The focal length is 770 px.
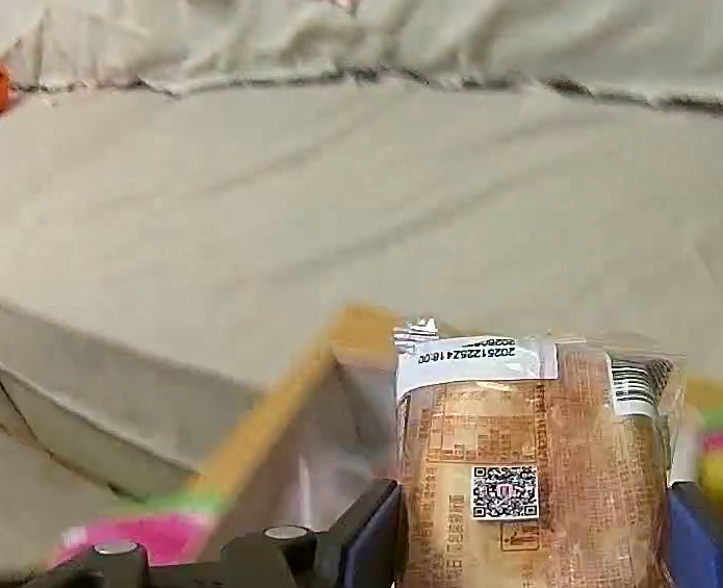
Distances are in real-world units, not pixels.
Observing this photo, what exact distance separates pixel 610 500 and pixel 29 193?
1230mm

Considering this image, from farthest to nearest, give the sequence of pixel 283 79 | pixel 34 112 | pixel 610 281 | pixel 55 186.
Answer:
pixel 34 112, pixel 283 79, pixel 55 186, pixel 610 281

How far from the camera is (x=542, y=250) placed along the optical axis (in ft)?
2.377

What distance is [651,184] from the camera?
78.1 cm

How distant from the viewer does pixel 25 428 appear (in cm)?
131.2

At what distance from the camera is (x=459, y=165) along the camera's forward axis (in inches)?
34.94

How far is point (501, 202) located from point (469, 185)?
50mm

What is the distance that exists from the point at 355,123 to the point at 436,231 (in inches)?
12.96

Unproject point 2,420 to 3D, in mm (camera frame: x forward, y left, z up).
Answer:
(1381, 706, -232)

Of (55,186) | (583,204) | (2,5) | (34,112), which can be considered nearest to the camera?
(583,204)

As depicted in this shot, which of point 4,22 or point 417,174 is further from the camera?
point 4,22

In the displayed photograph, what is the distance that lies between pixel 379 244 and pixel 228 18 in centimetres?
75.2

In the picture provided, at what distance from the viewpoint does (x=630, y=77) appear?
979 millimetres

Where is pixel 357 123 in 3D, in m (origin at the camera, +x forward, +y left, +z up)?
(1.053, 0.010, 0.233)

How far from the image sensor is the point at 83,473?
126.9 centimetres

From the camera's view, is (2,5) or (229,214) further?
(2,5)

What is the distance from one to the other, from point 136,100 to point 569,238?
101.8cm

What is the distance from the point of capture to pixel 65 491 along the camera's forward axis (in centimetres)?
127.0

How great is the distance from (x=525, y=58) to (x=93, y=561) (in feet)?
3.510

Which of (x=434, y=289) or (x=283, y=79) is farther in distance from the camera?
(x=283, y=79)

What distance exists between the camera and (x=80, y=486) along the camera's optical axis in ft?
4.173

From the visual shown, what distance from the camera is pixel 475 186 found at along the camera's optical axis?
2.744 feet

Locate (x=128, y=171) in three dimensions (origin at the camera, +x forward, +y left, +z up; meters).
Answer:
(1.127, 0.355, 0.182)
